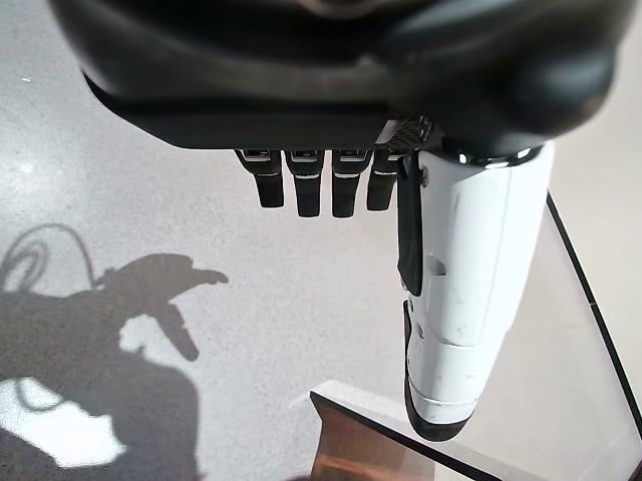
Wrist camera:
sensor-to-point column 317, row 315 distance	654 mm
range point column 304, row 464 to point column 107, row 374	335 mm
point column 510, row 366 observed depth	998 mm
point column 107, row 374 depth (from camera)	419 mm
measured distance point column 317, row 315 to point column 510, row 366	713 mm
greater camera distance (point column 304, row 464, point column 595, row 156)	Point column 595, row 156
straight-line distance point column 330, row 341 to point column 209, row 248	296 mm
